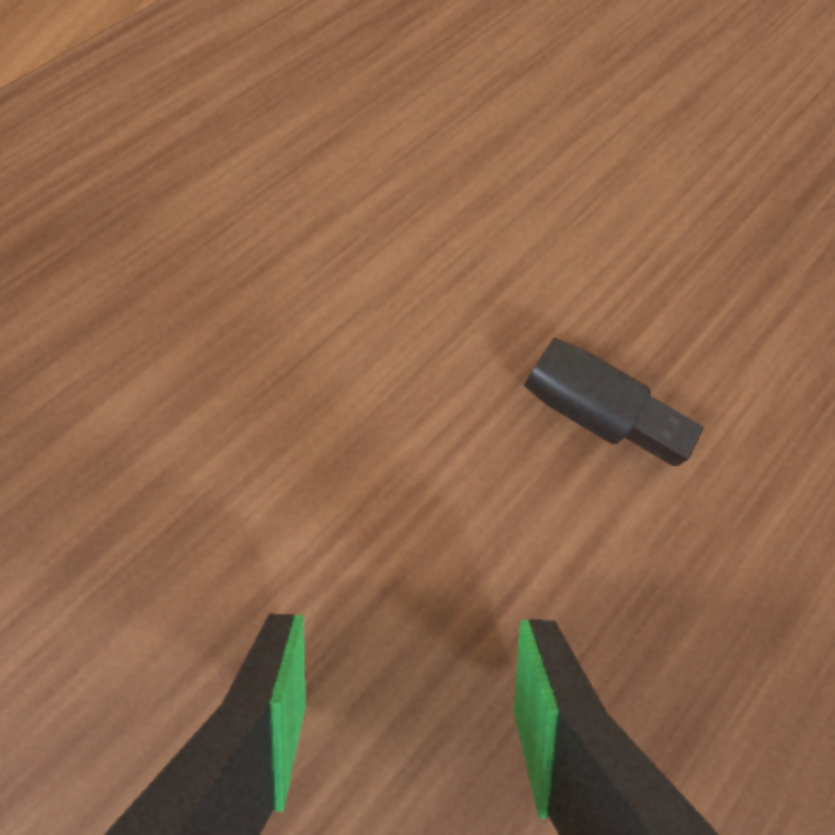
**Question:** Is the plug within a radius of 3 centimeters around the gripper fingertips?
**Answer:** no

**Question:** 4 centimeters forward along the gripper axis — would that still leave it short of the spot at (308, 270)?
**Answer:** yes

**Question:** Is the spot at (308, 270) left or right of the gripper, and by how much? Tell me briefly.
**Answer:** It comes to 2.2 centimeters left.

